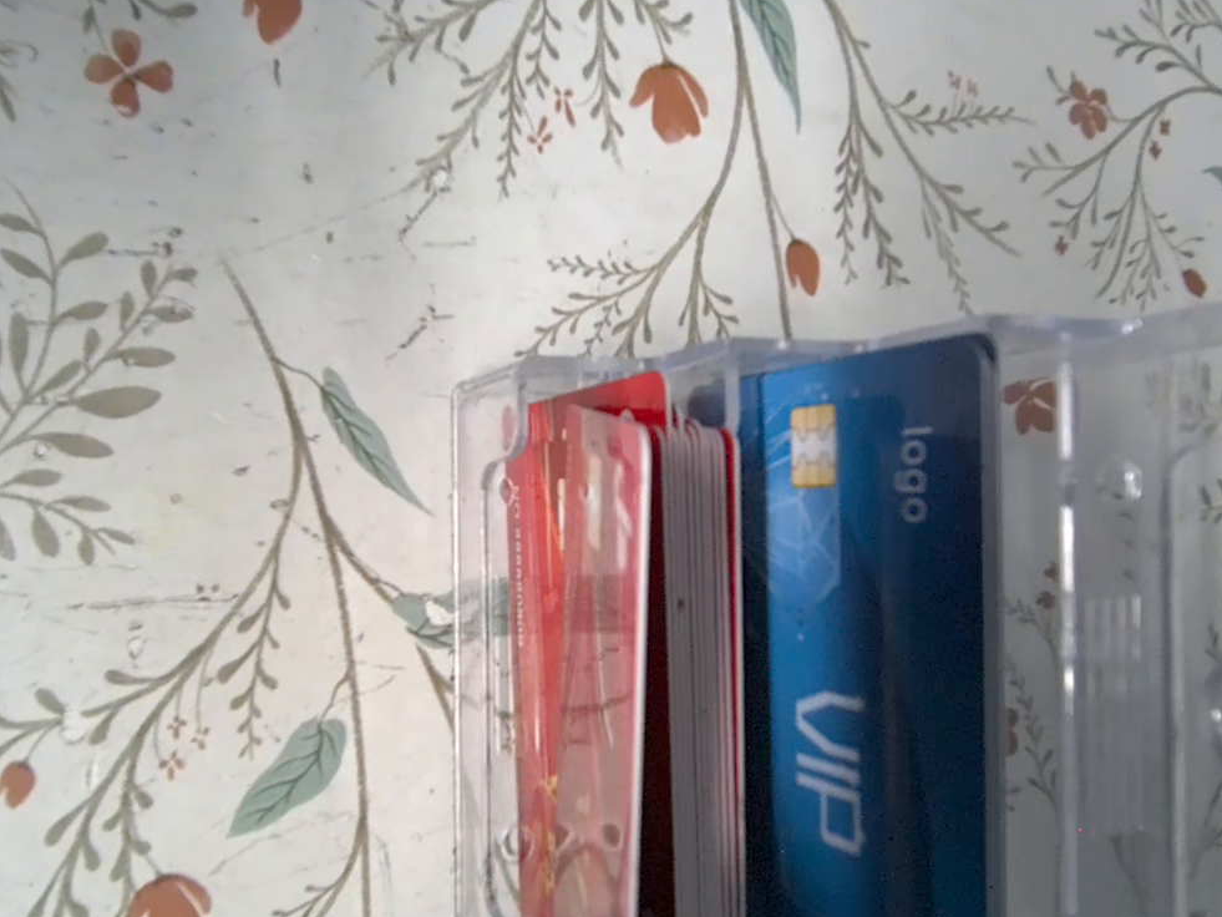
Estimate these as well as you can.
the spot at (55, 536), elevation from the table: 0 mm.
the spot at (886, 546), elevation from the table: 64 mm.
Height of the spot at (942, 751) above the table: 72 mm.
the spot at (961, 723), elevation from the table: 75 mm.
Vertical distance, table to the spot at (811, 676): 52 mm.
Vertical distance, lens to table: 157 mm.
